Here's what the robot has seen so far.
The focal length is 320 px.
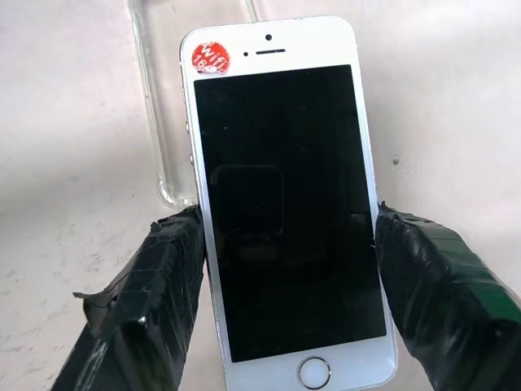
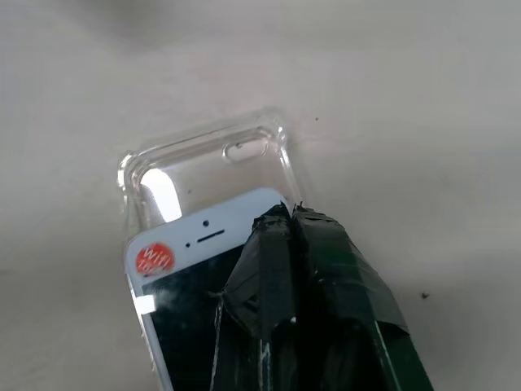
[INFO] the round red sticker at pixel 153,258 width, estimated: 11 mm
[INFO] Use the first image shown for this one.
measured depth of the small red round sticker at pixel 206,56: 101 mm
